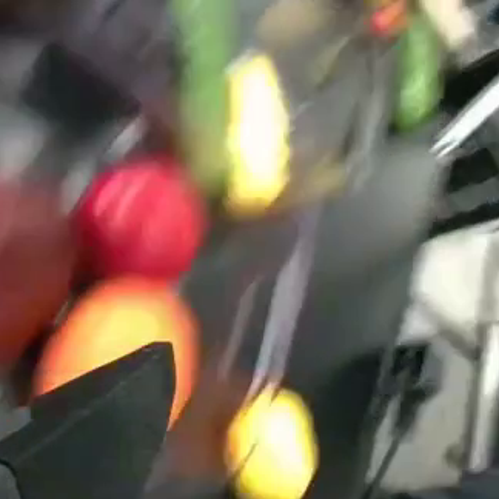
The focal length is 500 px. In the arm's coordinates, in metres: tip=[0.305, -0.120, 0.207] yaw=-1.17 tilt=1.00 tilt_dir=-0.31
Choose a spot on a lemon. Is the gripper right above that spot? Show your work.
Lemon: at (271, 444)
Spot straight below the gripper: (42, 420)
Offset right in the image ≈ 0.118 m
Offset up in the image ≈ -0.010 m
Image right, in the arm's axes = (cos(yaw), sin(yaw)) = (cos(-1.17), sin(-1.17)) = (0.390, -0.921)
Image up, in the arm's axes = (-sin(yaw), cos(yaw)) = (0.921, 0.390)
Move = offset right * image right + offset up * image up = 0.118 * (0.390, -0.921) + (-0.010) * (0.921, 0.390) = (0.037, -0.113) m
New position = tip + move = (0.305, -0.120) + (0.037, -0.113) = (0.342, -0.233) m
Length of the move = sqrt(0.037^2 + (-0.113)^2) = 0.119 m
Lined up (within 0.02 m)? 0.119 >= 0.02, so no
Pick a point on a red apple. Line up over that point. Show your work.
Red apple: at (140, 208)
Spot straight below the gripper: (42, 420)
Offset right in the image ≈ 0.010 m
Offset up in the image ≈ 0.101 m
Image right, in the arm's axes = (cos(yaw), sin(yaw)) = (cos(-1.17), sin(-1.17)) = (0.390, -0.921)
Image up, in the arm's axes = (-sin(yaw), cos(yaw)) = (0.921, 0.390)
Move = offset right * image right + offset up * image up = 0.010 * (0.390, -0.921) + 0.101 * (0.921, 0.390) = (0.097, 0.030) m
New position = tip + move = (0.305, -0.120) + (0.097, 0.030) = (0.402, -0.090) m
Length of the move = sqrt(0.097^2 + 0.030^2) = 0.102 m
Lined up before moving (within 0.02 m)? 0.102 >= 0.02, so no
